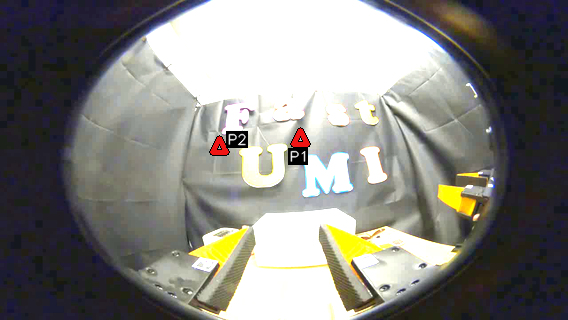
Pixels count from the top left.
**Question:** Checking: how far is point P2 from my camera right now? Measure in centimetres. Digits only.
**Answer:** 106.6

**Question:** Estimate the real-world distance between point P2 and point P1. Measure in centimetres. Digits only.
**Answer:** 64.7

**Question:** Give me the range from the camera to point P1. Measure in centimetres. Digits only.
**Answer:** 104.8

